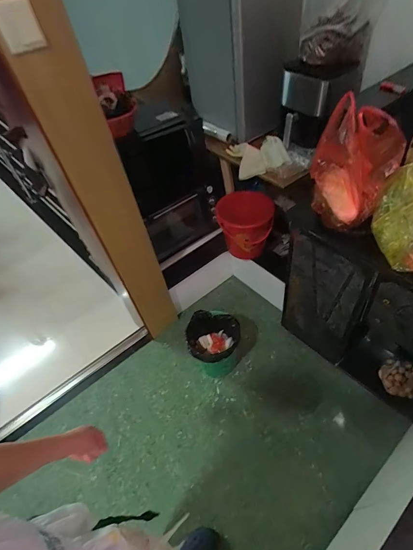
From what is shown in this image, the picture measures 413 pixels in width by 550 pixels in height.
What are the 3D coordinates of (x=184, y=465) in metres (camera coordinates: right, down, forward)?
(-0.095, 0.839, 1.243)

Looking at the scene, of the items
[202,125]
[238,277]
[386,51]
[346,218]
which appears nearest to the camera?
[346,218]

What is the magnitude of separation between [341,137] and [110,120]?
92.0 centimetres

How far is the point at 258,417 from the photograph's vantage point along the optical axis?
1.34 meters

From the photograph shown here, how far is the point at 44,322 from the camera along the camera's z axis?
2188mm

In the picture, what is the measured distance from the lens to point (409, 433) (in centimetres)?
106.9

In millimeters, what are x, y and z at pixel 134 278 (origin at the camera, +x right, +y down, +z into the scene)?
(-489, 59, 2271)

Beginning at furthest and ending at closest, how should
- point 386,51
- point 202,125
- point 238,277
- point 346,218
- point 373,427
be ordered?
point 238,277 → point 202,125 → point 386,51 → point 373,427 → point 346,218

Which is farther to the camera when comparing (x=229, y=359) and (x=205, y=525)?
(x=229, y=359)

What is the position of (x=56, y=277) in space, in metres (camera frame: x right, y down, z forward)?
(-0.961, 0.058, 2.193)

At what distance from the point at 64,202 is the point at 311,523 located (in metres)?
2.26

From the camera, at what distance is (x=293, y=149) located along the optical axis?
146.7 cm

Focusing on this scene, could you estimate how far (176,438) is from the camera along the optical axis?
4.369 ft

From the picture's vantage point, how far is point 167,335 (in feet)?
5.62

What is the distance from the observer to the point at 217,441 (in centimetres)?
130.0

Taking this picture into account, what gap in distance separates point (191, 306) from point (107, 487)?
1.02 metres

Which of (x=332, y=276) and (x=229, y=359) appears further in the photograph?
(x=229, y=359)

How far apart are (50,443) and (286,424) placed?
1.08 m

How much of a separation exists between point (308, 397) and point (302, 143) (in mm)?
1149

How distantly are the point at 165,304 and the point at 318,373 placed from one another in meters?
1.26

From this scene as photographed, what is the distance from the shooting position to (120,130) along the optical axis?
4.716ft

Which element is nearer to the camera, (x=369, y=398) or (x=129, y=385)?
(x=369, y=398)

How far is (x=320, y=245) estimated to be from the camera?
1144mm
